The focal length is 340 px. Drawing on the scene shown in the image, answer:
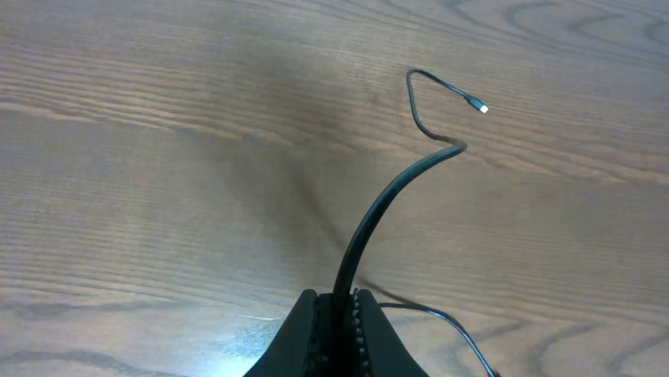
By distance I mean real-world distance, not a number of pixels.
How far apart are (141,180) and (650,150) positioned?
0.659m

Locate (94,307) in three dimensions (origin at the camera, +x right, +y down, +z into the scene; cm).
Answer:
(-23.3, 11.3, 32.2)

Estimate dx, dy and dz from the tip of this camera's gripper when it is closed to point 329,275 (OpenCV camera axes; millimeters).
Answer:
(-7, 59, 267)

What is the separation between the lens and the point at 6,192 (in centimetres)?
33.9

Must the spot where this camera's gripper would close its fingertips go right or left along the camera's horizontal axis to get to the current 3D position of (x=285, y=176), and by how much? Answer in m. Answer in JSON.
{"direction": "left", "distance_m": 0.057}

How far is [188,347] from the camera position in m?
0.324

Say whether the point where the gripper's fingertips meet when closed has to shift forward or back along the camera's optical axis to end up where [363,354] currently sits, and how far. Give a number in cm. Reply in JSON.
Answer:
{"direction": "back", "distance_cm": 2.7}

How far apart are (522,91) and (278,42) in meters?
0.336

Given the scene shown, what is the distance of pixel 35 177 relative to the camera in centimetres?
34.7

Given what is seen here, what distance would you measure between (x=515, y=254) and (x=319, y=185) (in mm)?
245

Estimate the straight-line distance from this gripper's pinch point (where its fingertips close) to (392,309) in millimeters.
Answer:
289

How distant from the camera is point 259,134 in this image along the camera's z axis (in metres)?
0.395

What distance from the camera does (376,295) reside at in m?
0.363

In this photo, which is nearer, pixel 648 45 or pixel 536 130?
pixel 536 130

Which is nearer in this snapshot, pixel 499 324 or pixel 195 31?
pixel 499 324

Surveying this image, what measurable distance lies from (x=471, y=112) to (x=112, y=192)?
43.6cm

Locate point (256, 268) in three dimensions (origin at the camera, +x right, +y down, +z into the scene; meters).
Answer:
(-0.084, 0.083, 0.353)

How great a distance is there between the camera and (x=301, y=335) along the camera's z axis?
0.069 m

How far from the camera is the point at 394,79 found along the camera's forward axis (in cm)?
44.2

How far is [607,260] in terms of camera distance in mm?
414

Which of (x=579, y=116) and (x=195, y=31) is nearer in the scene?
(x=195, y=31)

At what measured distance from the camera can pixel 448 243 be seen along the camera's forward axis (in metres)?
0.391

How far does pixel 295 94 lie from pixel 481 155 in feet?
0.804

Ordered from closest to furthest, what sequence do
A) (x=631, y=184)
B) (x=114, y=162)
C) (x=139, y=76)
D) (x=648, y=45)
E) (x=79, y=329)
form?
(x=79, y=329)
(x=114, y=162)
(x=139, y=76)
(x=631, y=184)
(x=648, y=45)

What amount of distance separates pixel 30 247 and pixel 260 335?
241mm

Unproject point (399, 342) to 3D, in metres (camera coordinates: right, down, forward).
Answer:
(0.012, 0.030, 0.066)

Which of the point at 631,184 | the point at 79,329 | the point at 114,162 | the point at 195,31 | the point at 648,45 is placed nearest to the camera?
the point at 79,329
